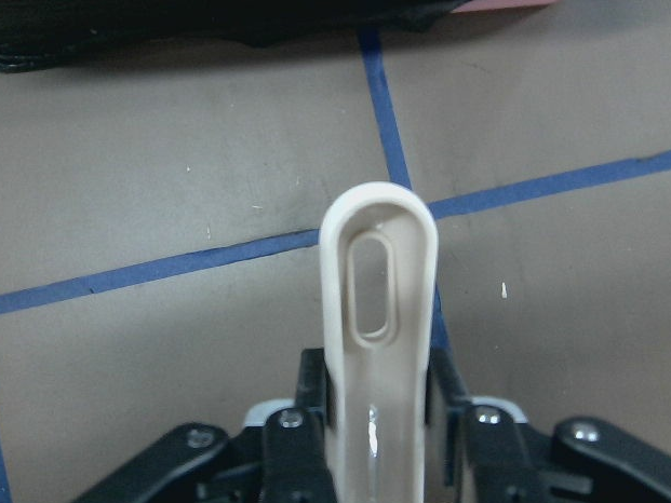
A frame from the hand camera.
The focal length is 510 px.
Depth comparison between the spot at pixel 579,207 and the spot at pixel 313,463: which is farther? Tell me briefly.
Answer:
The farther one is the spot at pixel 579,207.
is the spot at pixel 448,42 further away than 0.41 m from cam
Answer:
No
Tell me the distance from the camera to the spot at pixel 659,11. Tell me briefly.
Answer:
0.264 m.
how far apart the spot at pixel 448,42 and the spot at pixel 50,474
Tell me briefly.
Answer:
It comes to 0.307 m.
